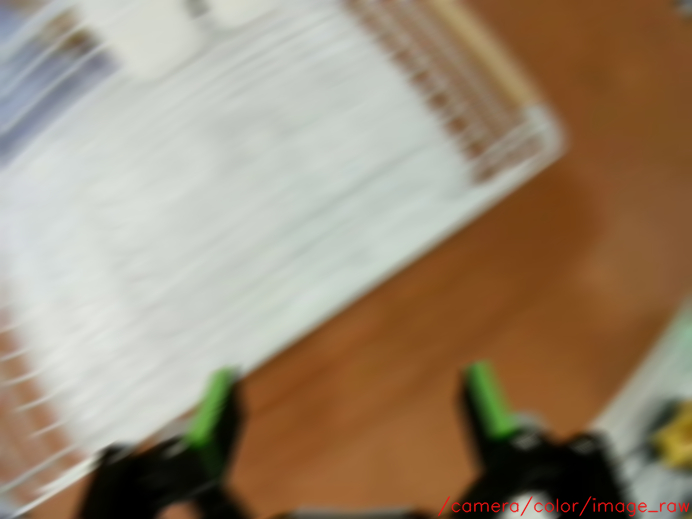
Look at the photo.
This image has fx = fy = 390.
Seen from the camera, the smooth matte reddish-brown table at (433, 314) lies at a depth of 319 millimeters.
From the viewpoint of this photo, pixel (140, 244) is 308 millimeters away.
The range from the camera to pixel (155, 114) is 321 millimeters.
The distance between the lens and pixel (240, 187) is 319 millimeters.
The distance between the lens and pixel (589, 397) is 326 millimeters.
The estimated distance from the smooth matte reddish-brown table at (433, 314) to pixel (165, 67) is 306 millimeters.
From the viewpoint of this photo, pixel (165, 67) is 275 millimeters away.
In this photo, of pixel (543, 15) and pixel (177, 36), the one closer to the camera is pixel (177, 36).
